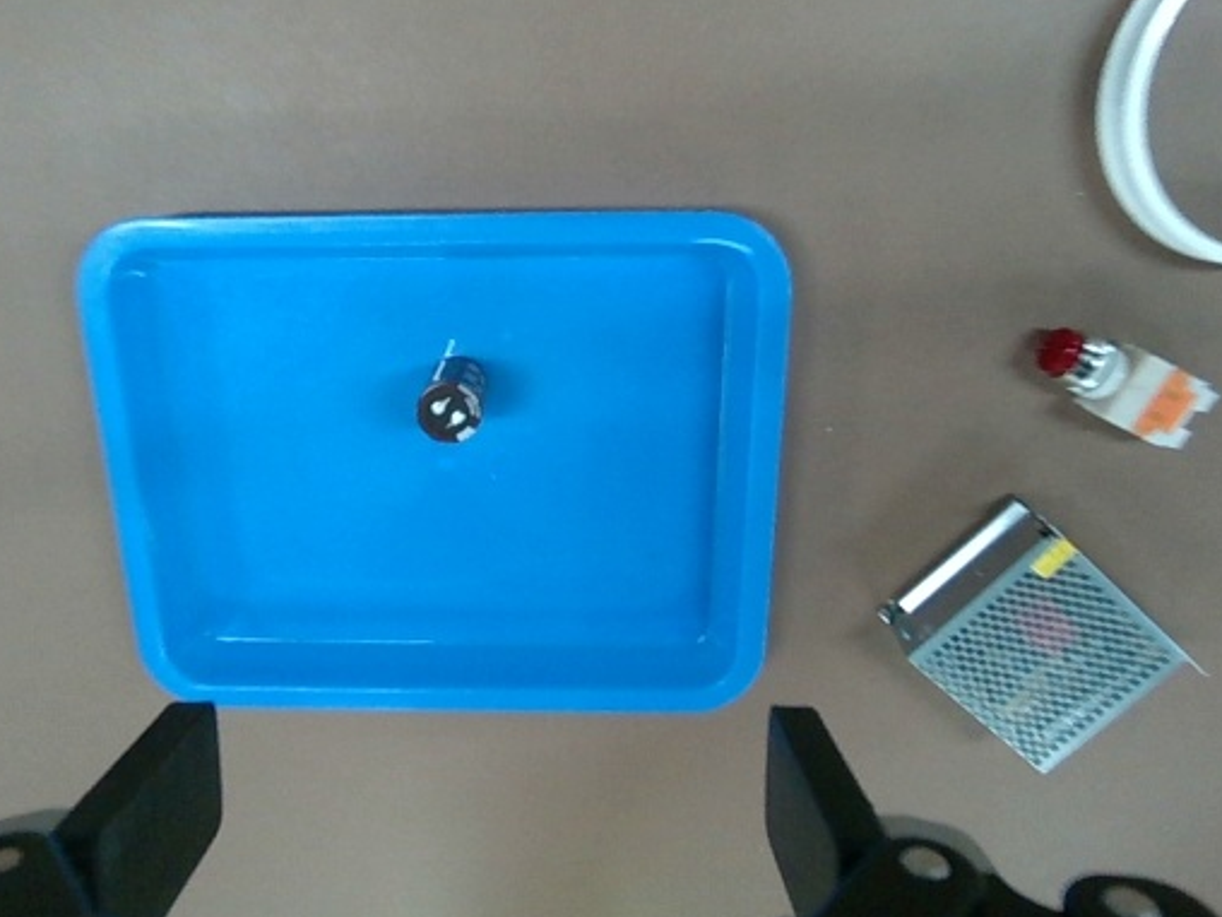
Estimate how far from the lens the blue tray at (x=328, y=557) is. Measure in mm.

Roughly 505 mm.

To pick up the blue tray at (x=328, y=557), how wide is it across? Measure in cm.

32.9 cm, roughly.

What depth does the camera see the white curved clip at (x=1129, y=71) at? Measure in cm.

About 41.5 cm from the camera.

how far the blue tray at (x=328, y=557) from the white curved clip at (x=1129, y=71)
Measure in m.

roughly 0.455 m

